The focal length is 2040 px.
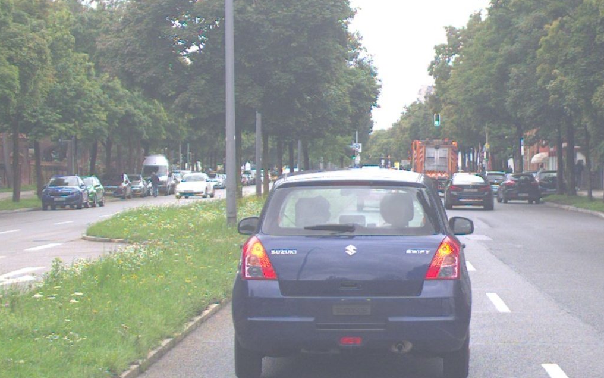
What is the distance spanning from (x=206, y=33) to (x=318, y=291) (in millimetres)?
42772

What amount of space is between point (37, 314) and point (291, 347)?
4121 mm

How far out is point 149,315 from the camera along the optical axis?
682 inches

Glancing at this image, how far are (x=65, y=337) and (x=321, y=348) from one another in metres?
2.45

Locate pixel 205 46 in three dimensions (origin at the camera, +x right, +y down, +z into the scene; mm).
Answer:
(-2655, -3918, 56519)

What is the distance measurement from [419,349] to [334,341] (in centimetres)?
56

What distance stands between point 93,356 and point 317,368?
1551 mm

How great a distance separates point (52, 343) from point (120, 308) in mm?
2681

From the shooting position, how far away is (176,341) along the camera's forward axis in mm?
16451

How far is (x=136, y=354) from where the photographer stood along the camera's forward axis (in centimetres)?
1464

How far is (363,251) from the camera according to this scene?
13589 mm

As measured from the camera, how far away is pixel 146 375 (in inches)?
563

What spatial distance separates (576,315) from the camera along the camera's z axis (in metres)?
21.8

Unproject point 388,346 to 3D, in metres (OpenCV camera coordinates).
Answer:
(0.57, 1.04, 13.47)

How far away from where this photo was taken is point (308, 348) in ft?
44.2

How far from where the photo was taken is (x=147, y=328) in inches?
638

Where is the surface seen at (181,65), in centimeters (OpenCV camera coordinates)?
(-339, -343, 5747)

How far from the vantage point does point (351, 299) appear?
44.4 feet
